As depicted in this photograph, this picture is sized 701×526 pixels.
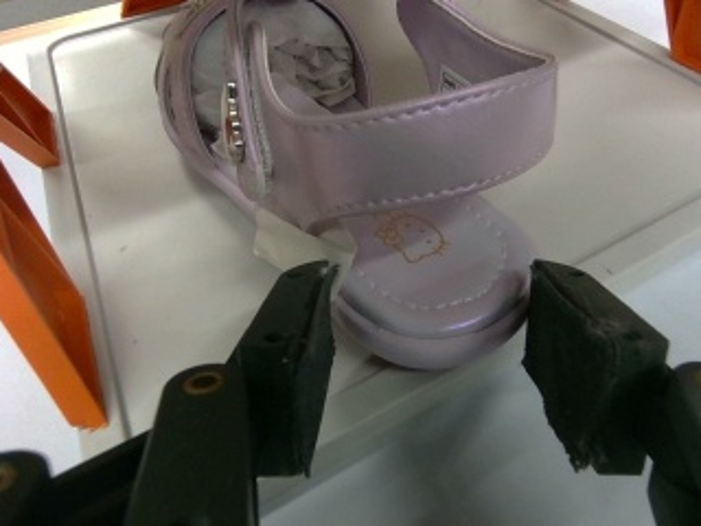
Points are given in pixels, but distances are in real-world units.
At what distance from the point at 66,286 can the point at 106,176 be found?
6.0 centimetres

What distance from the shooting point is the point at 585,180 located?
5.93 inches

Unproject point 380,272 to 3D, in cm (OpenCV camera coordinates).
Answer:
(0.6, 0.2, 9.5)

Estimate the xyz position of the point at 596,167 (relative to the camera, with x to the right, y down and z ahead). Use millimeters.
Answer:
(84, -32, 154)

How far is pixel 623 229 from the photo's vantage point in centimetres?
13.6

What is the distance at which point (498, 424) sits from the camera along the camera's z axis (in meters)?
0.11

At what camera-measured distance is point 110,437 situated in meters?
0.11

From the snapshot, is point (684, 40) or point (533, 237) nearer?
point (533, 237)

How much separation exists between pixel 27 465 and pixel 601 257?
0.432 ft

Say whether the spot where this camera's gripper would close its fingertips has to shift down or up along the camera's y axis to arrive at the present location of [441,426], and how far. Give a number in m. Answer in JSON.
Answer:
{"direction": "down", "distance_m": 0.032}

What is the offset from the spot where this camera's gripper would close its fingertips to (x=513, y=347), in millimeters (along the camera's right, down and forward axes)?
(22, 14, 5)

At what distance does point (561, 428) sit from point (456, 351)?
0.073 ft

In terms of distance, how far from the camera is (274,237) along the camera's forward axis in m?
0.12

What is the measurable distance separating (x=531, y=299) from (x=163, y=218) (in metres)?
0.12

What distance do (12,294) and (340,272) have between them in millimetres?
68

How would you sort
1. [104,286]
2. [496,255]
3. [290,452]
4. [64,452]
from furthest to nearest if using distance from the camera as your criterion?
1. [104,286]
2. [64,452]
3. [496,255]
4. [290,452]

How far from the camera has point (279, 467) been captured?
73mm

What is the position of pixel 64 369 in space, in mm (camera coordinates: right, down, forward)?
(-62, 23, 109)

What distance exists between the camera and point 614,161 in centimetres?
15.5

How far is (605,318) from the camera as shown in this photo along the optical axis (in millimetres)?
70

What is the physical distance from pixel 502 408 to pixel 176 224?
0.11m

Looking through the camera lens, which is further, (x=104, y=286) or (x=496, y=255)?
(x=104, y=286)

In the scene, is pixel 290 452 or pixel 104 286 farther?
pixel 104 286

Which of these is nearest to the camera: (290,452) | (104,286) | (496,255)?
(290,452)

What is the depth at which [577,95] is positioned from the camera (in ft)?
0.59

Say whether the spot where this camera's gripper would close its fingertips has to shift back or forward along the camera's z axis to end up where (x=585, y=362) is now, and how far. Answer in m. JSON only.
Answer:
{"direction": "back", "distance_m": 0.041}

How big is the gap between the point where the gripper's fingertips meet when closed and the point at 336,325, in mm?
24
